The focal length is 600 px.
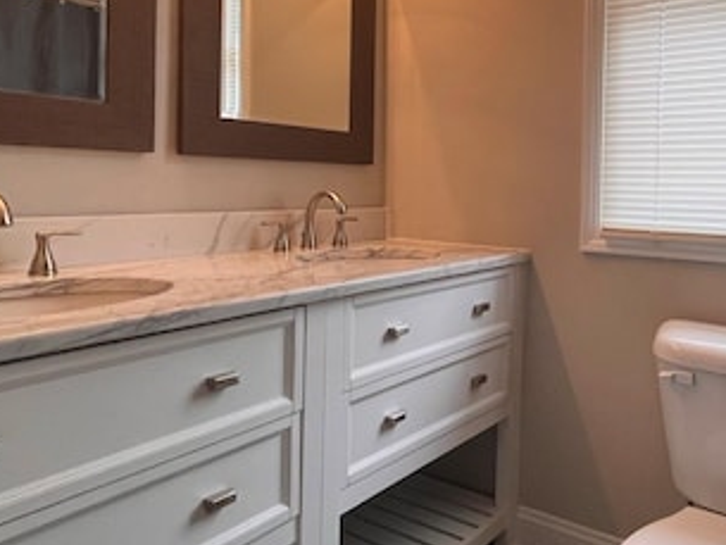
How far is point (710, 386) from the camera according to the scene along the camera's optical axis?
3.93 ft

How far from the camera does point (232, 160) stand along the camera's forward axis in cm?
174

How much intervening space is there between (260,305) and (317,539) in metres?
0.49

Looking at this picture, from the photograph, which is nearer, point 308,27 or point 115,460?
point 115,460

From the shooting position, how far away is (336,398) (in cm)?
127

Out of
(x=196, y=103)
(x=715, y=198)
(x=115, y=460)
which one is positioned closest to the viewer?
(x=115, y=460)

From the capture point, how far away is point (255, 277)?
130 centimetres

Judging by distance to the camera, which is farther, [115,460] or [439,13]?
[439,13]

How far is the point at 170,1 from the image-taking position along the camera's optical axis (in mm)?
1554

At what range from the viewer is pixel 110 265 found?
1554 millimetres

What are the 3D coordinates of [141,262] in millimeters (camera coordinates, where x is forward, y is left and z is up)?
(1593, 483, 39)

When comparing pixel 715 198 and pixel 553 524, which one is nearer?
pixel 715 198

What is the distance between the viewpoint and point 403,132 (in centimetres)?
205

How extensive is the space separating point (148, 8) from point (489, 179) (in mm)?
989

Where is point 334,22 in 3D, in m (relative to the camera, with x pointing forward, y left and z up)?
(1.90, 0.07, 0.80)

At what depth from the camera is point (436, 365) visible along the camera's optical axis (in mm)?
1512

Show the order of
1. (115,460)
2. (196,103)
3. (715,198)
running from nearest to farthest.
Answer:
(115,460)
(715,198)
(196,103)

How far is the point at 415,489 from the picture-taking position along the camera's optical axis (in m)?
2.02

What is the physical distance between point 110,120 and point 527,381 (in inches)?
50.7

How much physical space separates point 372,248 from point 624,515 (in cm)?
105

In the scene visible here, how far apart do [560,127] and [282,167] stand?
0.83 meters

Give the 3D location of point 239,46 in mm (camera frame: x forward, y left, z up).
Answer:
(1686, 308, 622)

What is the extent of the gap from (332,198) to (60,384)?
1039mm
